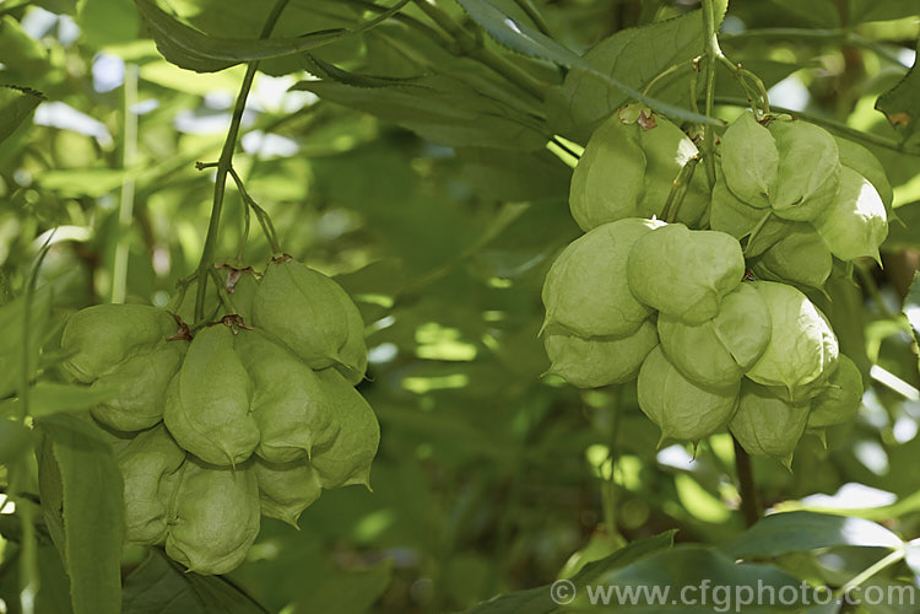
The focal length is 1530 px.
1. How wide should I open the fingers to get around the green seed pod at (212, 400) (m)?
0.027 metres
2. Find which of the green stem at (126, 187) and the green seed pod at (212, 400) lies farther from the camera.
the green stem
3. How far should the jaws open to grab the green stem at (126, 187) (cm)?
0.5 centimetres
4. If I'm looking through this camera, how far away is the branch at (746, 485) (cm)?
62.4 centimetres
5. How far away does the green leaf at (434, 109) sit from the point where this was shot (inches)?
21.4 inches
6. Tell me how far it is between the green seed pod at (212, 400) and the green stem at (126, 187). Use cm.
27.3 centimetres
